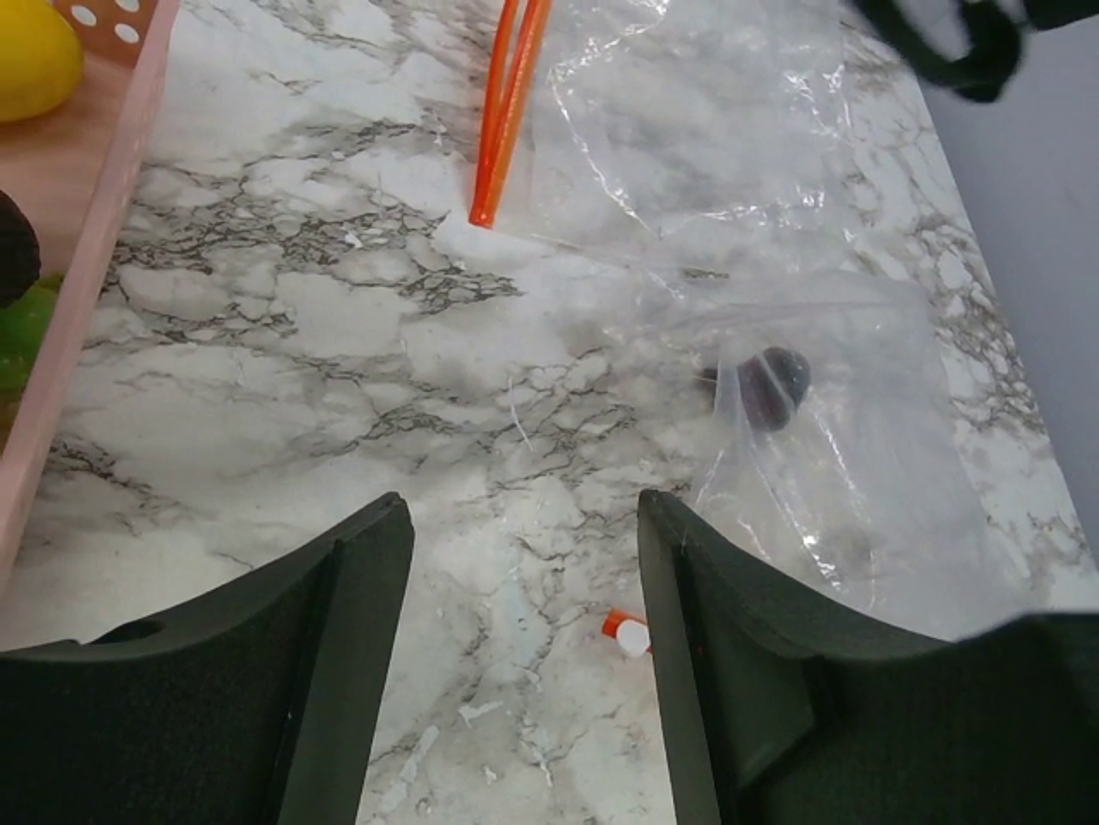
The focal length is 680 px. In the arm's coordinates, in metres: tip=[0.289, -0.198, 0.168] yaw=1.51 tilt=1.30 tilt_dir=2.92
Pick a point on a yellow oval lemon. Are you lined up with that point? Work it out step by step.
Yellow oval lemon: pixel (40, 43)
Spot straight below the gripper: (349, 591)
Offset right in the image ≈ -0.138 m
Offset up in the image ≈ 0.174 m
Image right, in the arm's axes = (cos(yaw), sin(yaw)) = (cos(1.51), sin(1.51)) = (0.061, 0.998)
Image up, in the arm's axes = (-sin(yaw), cos(yaw)) = (-0.998, 0.061)
Move = offset right × image right + offset up × image up = -0.138 × (0.061, 0.998) + 0.174 × (-0.998, 0.061) = (-0.182, -0.127) m
New position = tip + move = (0.289, -0.198) + (-0.182, -0.127) = (0.107, -0.325) m
Length of the move = √((-0.182)² + (-0.127)²) = 0.222 m
Lined up (within 0.02 m)? 0.222 ≥ 0.02, so no
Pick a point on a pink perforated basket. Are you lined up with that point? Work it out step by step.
Pink perforated basket: pixel (71, 162)
Spot straight below the gripper: (349, 591)
Offset right in the image ≈ -0.129 m
Offset up in the image ≈ 0.157 m
Image right, in the arm's axes = (cos(yaw), sin(yaw)) = (cos(1.51), sin(1.51)) = (0.061, 0.998)
Image up, in the arm's axes = (-sin(yaw), cos(yaw)) = (-0.998, 0.061)
Move = offset right × image right + offset up × image up = -0.129 × (0.061, 0.998) + 0.157 × (-0.998, 0.061) = (-0.165, -0.119) m
New position = tip + move = (0.289, -0.198) + (-0.165, -0.119) = (0.124, -0.317) m
Length of the move = √((-0.165)² + (-0.119)²) = 0.203 m
Lined up (within 0.02 m)? 0.203 ≥ 0.02, so no
